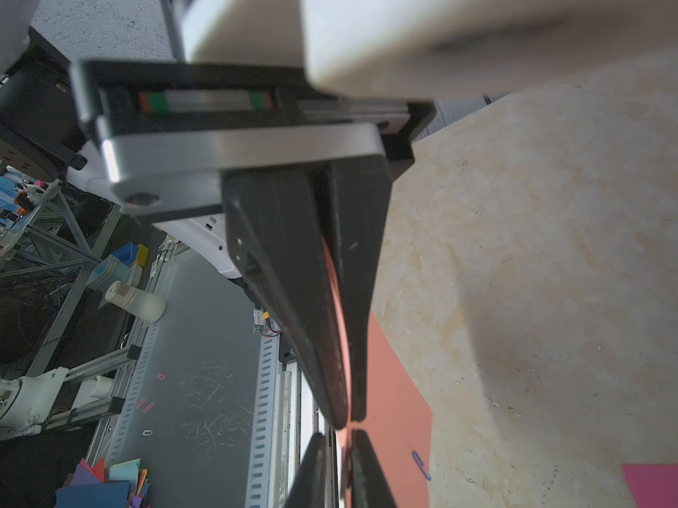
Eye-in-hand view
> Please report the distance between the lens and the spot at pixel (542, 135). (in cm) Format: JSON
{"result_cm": 44.4}
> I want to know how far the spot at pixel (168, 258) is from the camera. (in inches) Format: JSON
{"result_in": 32.8}
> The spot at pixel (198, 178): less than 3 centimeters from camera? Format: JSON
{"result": false}
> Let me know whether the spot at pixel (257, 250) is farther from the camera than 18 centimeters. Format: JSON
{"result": false}
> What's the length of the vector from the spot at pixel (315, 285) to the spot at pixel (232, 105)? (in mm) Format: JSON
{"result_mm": 46}
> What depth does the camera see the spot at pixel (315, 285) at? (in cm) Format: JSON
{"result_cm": 7.9}
